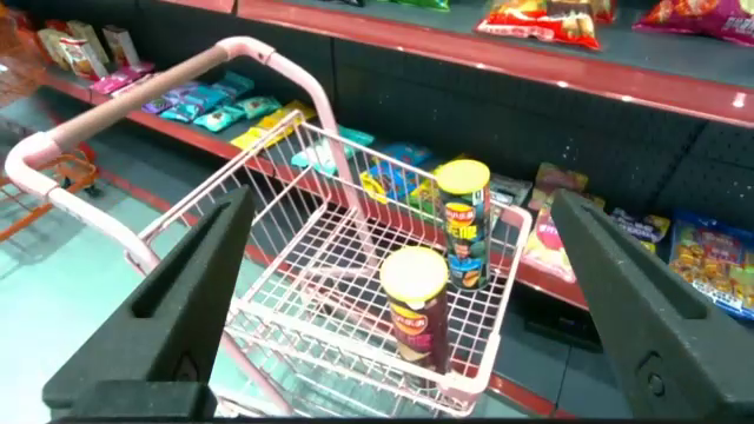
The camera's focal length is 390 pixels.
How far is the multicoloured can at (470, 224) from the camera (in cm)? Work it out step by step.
Real size: about 6.1 cm
Endpoints: (444, 224), (489, 224)
Size in pixels = 489 - 444 = 45 px
Distance = focal length * real size / size in pixels = 390 * 6.1 / 45 = 52.9 cm
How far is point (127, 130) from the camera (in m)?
2.120
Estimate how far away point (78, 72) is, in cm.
151.9
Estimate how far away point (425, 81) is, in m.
0.987
